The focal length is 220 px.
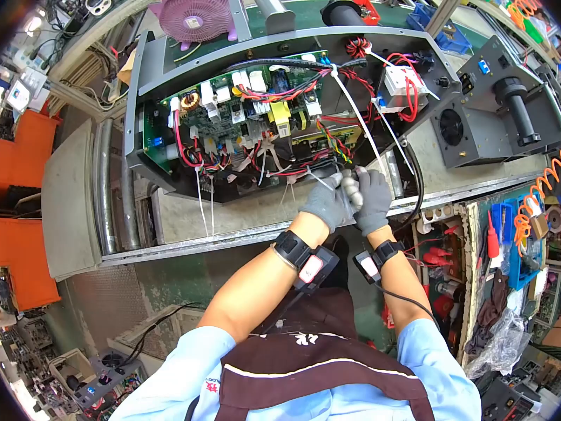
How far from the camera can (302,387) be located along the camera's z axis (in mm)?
146

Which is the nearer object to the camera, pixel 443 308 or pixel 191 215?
pixel 191 215

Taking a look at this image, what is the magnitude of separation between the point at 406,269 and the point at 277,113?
1.173 feet

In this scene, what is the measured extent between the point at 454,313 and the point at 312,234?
3.834ft

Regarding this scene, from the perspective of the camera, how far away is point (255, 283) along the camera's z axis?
0.29 m

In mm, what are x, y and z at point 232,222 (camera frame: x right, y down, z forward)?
(-130, 34, 581)

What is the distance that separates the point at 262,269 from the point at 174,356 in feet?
0.57

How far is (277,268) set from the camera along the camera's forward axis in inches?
11.64

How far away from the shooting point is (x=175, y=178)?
35.0cm

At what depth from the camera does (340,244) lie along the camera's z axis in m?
1.26

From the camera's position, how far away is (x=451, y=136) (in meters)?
0.46

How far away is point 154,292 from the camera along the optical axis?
1.39 meters

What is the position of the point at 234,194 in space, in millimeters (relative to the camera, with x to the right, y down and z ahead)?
(-122, -42, 559)

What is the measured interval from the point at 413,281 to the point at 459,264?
2.485 feet

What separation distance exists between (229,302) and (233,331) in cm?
4.1

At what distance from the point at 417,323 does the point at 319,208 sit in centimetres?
26.1

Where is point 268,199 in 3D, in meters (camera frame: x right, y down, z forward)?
(-0.031, -0.030, 0.574)

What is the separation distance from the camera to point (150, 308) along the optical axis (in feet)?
4.57

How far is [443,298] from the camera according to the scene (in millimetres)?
853
